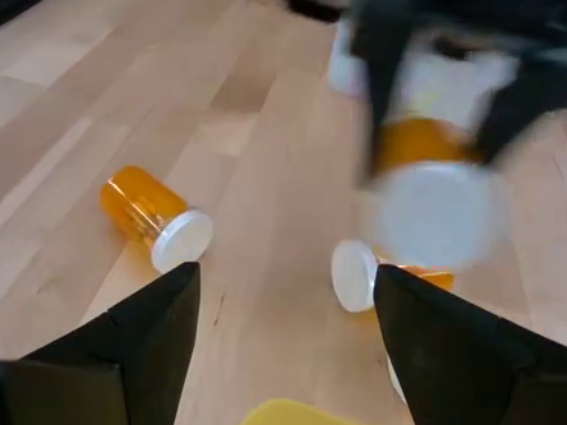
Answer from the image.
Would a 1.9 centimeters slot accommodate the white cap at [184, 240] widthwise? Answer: no
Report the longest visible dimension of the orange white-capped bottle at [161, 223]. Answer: ~7.8 centimeters
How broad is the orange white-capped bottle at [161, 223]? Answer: ~4.1 centimeters
